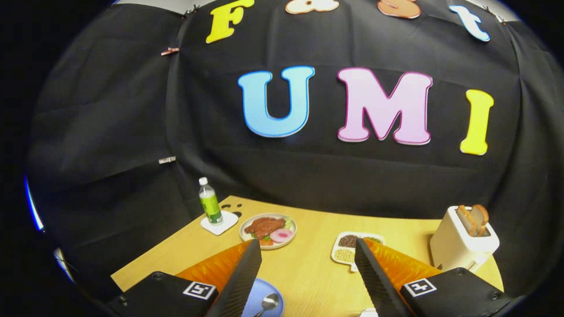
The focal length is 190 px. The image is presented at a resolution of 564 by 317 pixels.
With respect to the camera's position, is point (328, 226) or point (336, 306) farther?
point (328, 226)

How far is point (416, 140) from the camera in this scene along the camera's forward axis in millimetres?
586

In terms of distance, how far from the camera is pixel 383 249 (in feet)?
0.360

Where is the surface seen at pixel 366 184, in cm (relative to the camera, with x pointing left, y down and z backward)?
(-33.3, 11.9, -70.5)

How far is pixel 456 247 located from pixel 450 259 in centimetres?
3.9

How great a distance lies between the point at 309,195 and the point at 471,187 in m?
0.751

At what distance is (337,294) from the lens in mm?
334

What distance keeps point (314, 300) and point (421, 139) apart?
0.697 m

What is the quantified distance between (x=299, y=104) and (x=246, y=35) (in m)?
0.509

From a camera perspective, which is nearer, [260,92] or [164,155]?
[260,92]

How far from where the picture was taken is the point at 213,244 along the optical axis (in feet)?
1.910

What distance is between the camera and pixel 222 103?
87.2 cm

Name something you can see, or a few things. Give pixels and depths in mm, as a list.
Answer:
- table (317, 295): 343 mm

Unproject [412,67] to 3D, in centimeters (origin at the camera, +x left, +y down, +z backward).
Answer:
(-46.7, -40.3, -52.1)

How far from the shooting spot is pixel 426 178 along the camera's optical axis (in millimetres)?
599

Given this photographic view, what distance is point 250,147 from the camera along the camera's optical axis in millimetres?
866

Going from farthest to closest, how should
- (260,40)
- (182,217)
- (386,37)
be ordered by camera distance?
(182,217) → (260,40) → (386,37)

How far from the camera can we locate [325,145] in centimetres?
73.2
